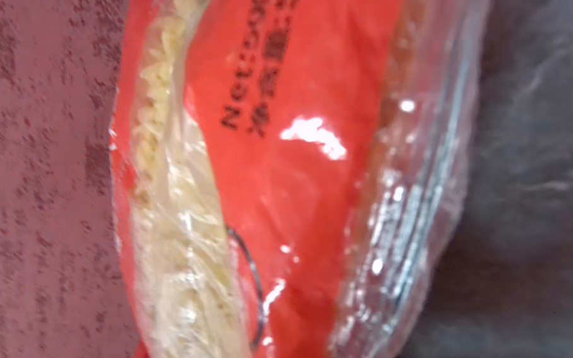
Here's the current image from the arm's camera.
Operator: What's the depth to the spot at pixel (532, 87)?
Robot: 7.9 centimetres.
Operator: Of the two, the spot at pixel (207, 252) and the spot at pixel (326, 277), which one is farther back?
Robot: The spot at pixel (207, 252).
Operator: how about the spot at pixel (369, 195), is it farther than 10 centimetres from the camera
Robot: Nope.
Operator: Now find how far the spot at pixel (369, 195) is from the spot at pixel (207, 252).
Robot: 7.2 centimetres.
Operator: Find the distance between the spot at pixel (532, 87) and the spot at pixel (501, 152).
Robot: 1.2 centimetres.
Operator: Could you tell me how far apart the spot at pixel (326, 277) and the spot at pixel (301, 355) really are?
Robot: 1.5 centimetres.
